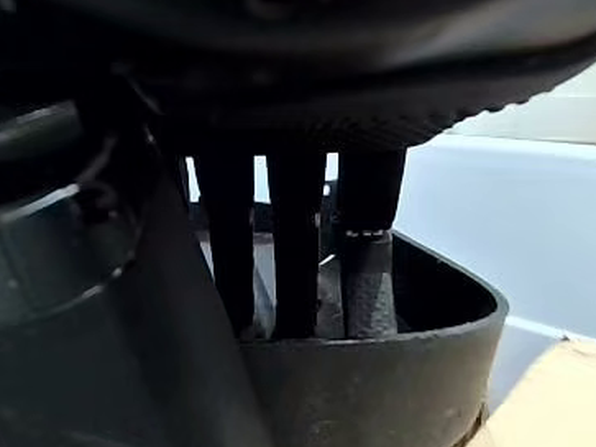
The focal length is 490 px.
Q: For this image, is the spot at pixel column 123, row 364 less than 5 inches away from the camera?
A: Yep
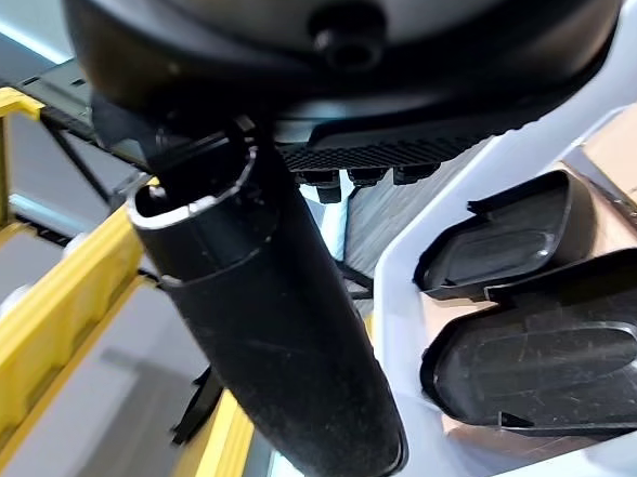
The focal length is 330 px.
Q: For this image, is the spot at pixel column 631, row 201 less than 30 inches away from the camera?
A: Yep
